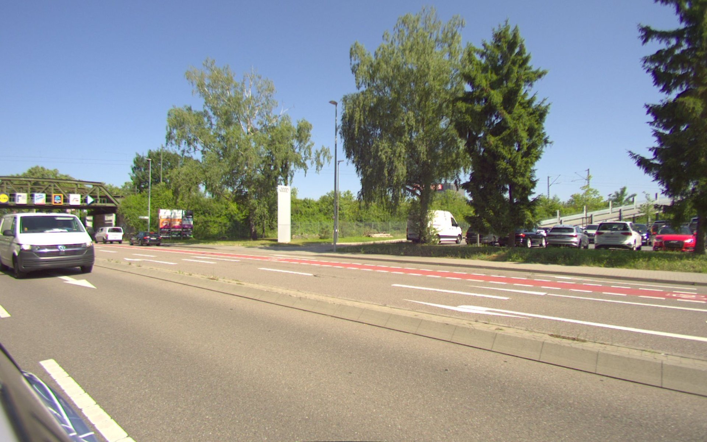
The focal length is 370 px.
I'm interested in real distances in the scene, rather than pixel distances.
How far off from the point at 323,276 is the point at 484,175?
12594 millimetres

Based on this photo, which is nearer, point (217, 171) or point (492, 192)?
point (492, 192)

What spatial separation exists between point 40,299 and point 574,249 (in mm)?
20822

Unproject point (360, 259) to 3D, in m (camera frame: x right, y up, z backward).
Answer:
(0.72, -2.19, -20.74)

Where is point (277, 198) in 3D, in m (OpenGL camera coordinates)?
(-7.68, 2.24, -40.09)

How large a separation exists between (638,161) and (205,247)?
32.5 metres

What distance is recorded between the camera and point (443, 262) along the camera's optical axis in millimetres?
18272

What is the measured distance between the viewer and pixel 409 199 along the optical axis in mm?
25167

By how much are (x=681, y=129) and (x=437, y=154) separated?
34.2ft

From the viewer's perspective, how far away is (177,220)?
46252 millimetres

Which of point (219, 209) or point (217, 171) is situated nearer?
point (217, 171)

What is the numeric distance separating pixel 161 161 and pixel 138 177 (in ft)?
16.3

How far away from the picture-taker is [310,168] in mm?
39636

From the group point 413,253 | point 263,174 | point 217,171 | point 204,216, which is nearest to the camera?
point 413,253

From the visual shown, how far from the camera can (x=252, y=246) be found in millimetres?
33493

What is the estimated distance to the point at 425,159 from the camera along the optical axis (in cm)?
2025

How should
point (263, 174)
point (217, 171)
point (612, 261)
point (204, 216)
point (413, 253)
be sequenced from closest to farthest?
point (612, 261), point (413, 253), point (217, 171), point (263, 174), point (204, 216)

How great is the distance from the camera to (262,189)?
140ft

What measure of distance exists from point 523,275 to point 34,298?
14.2m

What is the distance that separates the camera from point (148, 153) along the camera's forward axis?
70.5 meters

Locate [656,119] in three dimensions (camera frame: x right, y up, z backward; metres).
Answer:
(13.42, 4.24, -15.98)

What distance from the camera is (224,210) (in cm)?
5545

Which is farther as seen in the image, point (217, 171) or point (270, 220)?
point (270, 220)
